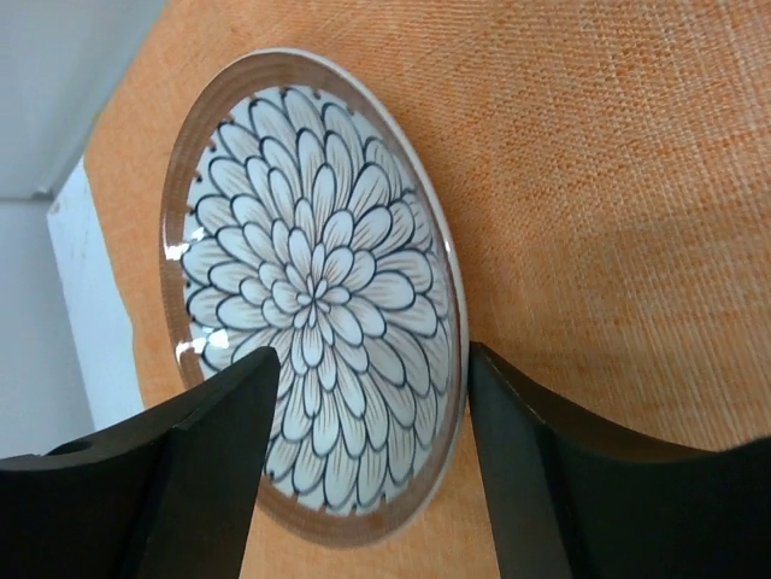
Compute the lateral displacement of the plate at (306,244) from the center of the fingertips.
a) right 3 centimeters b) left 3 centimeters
b
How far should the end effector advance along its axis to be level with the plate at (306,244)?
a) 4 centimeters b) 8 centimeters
b
